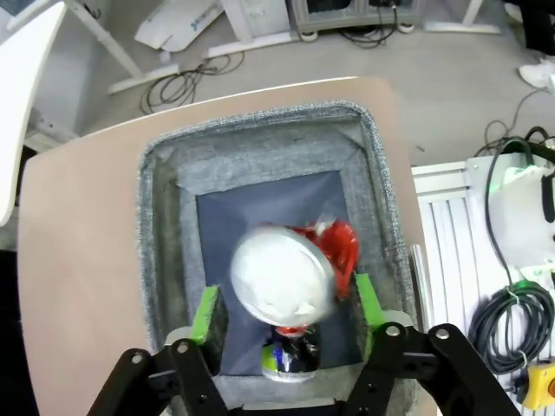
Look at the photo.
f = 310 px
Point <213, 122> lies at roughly 11.0in from the camera.
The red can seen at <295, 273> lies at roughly 5.3in from the camera.
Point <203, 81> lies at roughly 57.1in from the camera.
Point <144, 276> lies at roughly 10.1in from the camera.
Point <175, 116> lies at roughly 15.1in from the camera.
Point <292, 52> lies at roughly 54.9in from the camera.
